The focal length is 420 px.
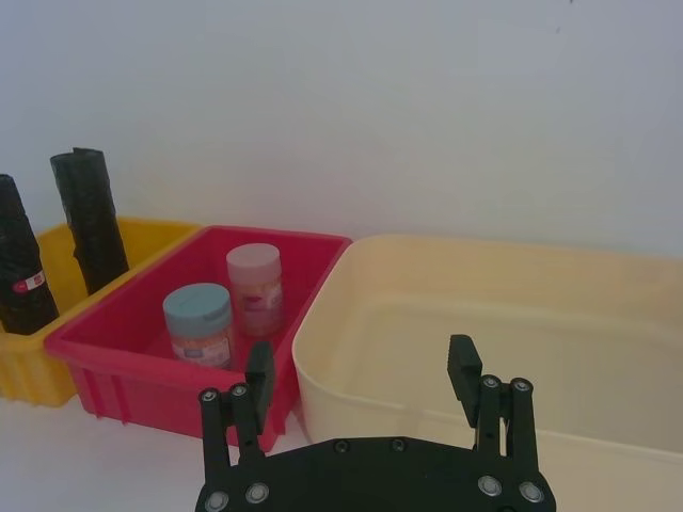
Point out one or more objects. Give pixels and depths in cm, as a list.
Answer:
- wide cream plastic tub [512, 289]: 44.7 cm

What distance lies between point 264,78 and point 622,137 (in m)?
0.39

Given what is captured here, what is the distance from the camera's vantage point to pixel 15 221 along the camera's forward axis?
12.89 inches

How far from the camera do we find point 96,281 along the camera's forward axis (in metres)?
0.46

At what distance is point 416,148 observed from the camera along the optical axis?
473 millimetres

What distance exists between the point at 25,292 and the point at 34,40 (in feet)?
1.26

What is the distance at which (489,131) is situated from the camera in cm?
44.5

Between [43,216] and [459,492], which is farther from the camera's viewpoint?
[43,216]

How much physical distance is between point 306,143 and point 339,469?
0.44 m

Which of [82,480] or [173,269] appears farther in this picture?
[173,269]

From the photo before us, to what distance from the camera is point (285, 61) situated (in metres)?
0.47

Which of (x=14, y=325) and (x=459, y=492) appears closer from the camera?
(x=459, y=492)

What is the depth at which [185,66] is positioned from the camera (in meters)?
0.50

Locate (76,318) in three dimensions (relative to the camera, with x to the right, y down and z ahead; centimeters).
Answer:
(-20.7, 4.9, 32.6)

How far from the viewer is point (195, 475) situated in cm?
28.2

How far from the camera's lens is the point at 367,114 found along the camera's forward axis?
0.47m

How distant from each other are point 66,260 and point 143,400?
0.29 metres

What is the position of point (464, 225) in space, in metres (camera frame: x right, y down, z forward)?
(0.145, -0.035, 0.496)
